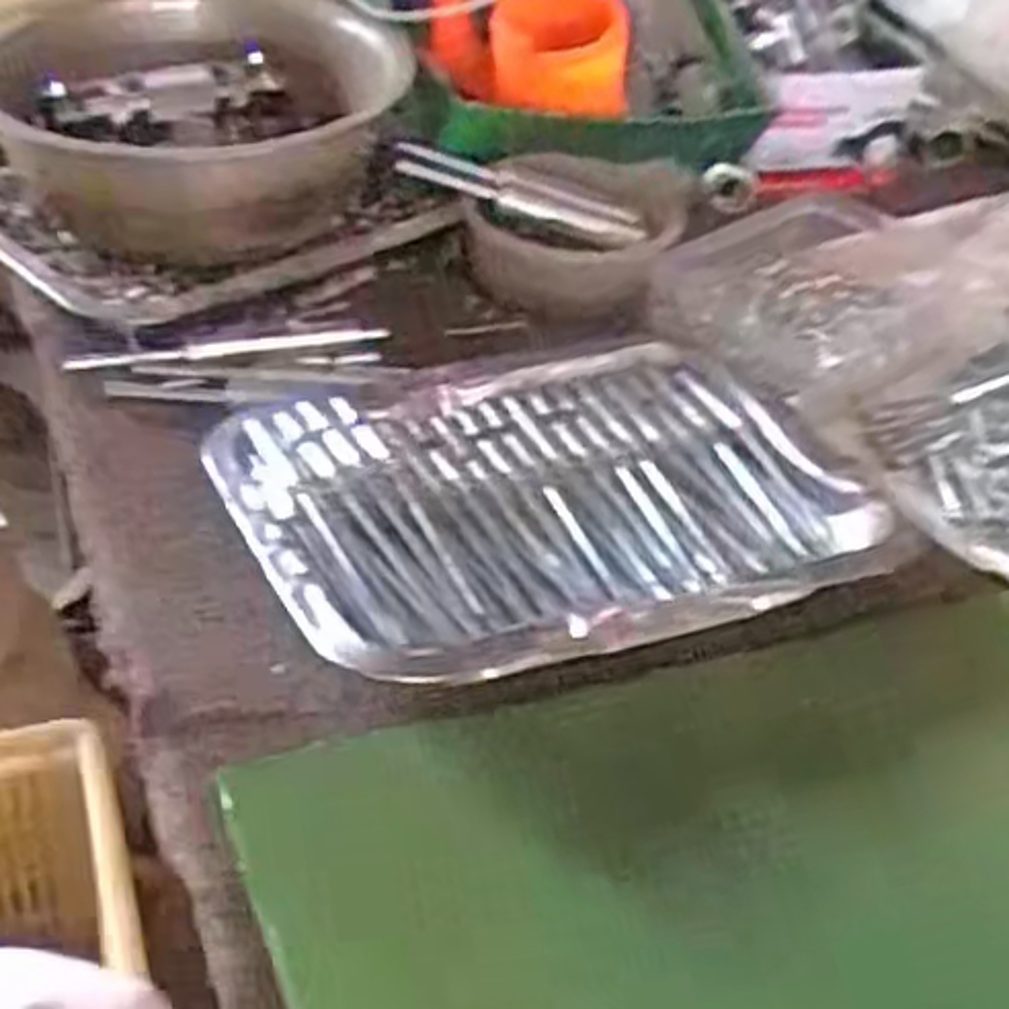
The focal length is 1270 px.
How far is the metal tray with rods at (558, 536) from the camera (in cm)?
53.3
